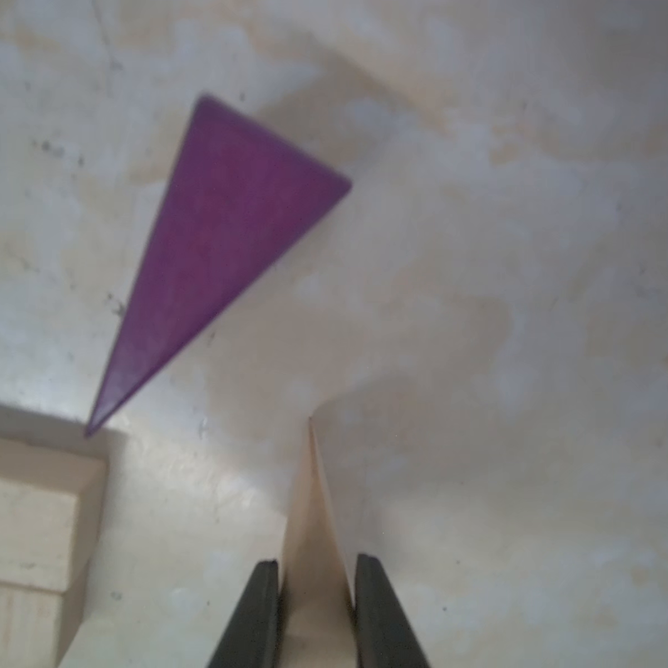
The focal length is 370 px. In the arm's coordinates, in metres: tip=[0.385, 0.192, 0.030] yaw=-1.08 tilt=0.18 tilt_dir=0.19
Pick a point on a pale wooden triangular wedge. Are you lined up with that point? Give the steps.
Pale wooden triangular wedge: pixel (318, 610)
Where the gripper would land: (323, 556)
Error right in the image ≈ -0.003 m
Error up in the image ≈ 0.001 m
Image right, in the arm's axes = (cos(yaw), sin(yaw)) = (cos(-1.08), sin(-1.08)) = (0.471, -0.882)
Image up, in the arm's axes = (-sin(yaw), cos(yaw)) = (0.882, 0.471)
Move = error right × image right + error up × image up = -0.003 × (0.471, -0.882) + 0.001 × (0.882, 0.471) = (-0.001, 0.003) m
Goal = tip + move = (0.385, 0.192) + (-0.001, 0.003) = (0.384, 0.195) m
Length of the move = √((-0.001)² + 0.003²) = 0.003 m
Lined up (within 0.02 m)? 0.003 < 0.02, so yes
